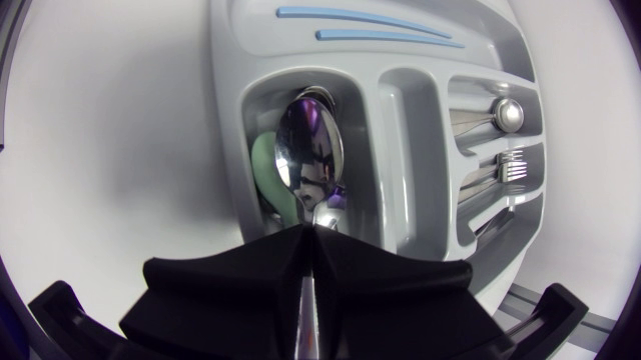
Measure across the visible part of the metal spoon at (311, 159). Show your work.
Actual size: about 3.1 cm
Edge pixels: (275, 159), (343, 159)
Apparent size = 343 - 275 = 68 px
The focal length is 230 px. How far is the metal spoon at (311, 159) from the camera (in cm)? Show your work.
Depth = focal length * actual size / apparent size = 230 * 3.1 / 68 = 10.5 cm
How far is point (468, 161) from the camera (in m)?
0.123
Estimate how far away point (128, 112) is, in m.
0.101
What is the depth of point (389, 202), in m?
0.111
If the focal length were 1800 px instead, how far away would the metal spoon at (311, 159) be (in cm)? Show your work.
Depth = focal length * actual size / apparent size = 1800 * 3.1 / 68 = 82.1 cm
